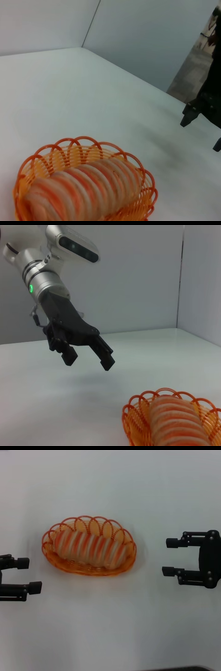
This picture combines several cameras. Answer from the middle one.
[request] Looking at this photo, what's the depth of the basket @ 130,418?
[reply] Maybe 39.0 cm.
[request] Looking at this photo, what's the depth of the spot at pixel 12,372?
[reply] Maybe 60.8 cm.
[request] Looking at this photo, what's the depth of the spot at pixel 103,239?
[reply] Maybe 82.2 cm.
[request] Looking at this photo, what's the depth of the spot at pixel 92,268?
[reply] Maybe 83.7 cm.
[request] Looking at this photo, what's the depth of the spot at pixel 76,432?
[reply] Maybe 39.7 cm.
